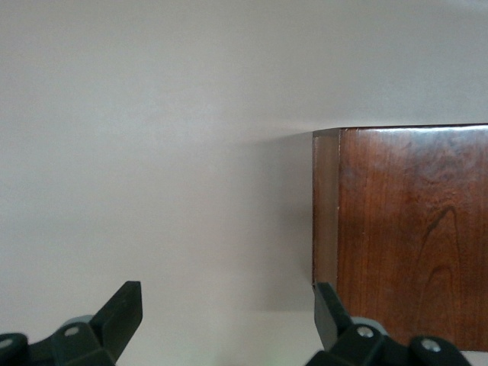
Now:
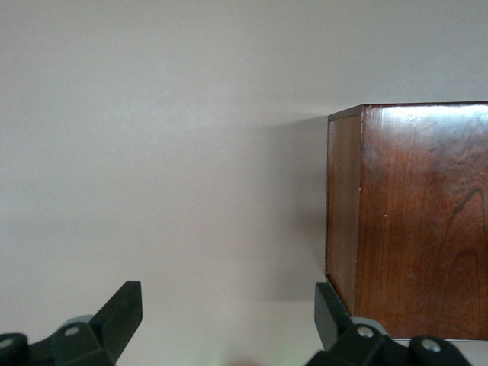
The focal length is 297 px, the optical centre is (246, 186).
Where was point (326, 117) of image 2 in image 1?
[311, 133]
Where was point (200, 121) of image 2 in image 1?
[188, 137]
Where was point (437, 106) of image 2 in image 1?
[410, 129]
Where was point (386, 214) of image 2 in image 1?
[364, 232]
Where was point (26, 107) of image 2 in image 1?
[19, 124]
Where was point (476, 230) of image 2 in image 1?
[449, 246]
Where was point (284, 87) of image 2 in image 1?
[270, 104]
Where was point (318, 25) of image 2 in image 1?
[302, 44]
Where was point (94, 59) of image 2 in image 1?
[85, 77]
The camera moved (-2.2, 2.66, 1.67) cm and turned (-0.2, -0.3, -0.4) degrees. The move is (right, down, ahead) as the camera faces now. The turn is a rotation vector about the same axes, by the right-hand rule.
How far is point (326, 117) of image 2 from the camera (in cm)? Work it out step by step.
Same point in image 1: (311, 133)
Lens distortion: small
Corrected for the turn = (311, 133) rotated by (0.2, 0.3, 0.4) degrees = (313, 132)
Parallax in y = 132 - 117 = 15 px
Pixels from centre = 132 - 186 = -54 px
Depth = (focal length × move down - pixels from centre × move ahead) / parallax = (297 × 2.66 - (-54) × 1.67) / 15 = (790.02 - (-90.18)) / 15 = 880.2 / 15 = 58.7 cm
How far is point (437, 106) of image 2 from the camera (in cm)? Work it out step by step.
Same point in image 1: (410, 129)
Lens distortion: small
Corrected for the turn = (410, 129) rotated by (0.2, 0.3, 0.4) degrees = (413, 129)
Parallax in x = 413 - 437 = -24 px
Pixels from centre = 413 - 246 = 167 px
Depth = (focal length × move right - pixels from centre × move ahead) / parallax = (297 × (-2.2) - 167 × 1.67) / (-24) = (-653.4 - 278.89) / (-24) = -932.29 / (-24) = 38.8 cm
